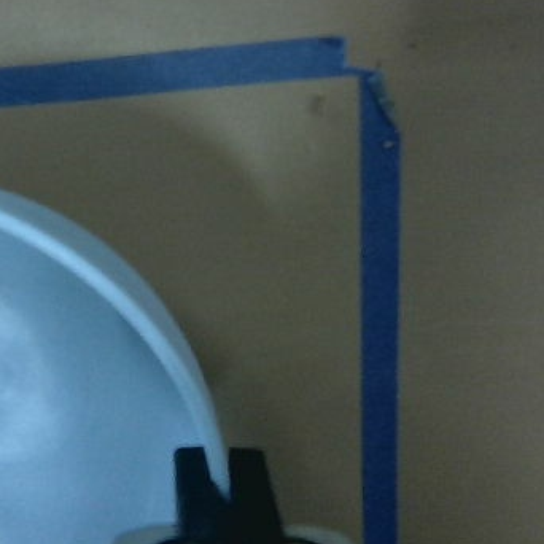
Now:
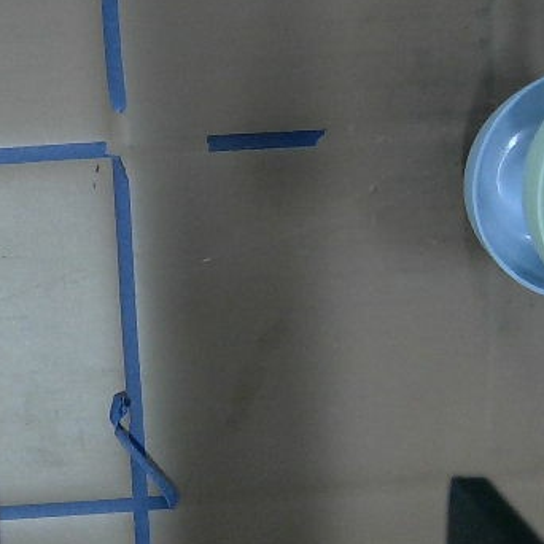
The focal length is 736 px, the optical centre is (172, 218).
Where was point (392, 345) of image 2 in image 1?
out of view
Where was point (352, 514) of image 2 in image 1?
out of view
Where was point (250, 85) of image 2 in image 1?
out of view
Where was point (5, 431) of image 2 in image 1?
out of view
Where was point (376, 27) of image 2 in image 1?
out of view
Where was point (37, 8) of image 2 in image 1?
out of view
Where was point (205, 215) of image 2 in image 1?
out of view
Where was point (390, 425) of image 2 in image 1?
out of view
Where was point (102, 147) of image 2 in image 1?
[337, 49]
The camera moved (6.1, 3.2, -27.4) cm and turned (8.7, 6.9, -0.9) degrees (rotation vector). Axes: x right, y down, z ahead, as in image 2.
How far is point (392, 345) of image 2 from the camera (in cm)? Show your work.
In image 1: out of view, so can't triangulate
Estimated depth ≈ 48.5 cm
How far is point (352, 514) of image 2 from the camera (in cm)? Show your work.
In image 1: out of view, so can't triangulate
Estimated depth ≈ 50.1 cm
